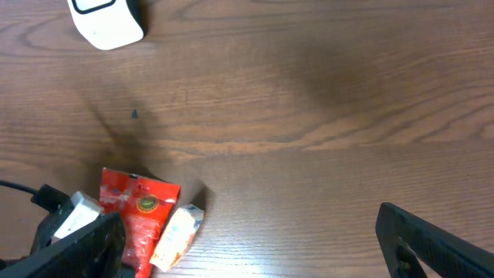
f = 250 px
Camera-to-red packet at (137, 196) range? Reply in plain English.
Answer: The camera is 34.8 cm from the red packet.
In which direction and by how much should the end effector translate sideways to align with the red packet? Reply in plain English.
Answer: About 15.0 cm left, I think.
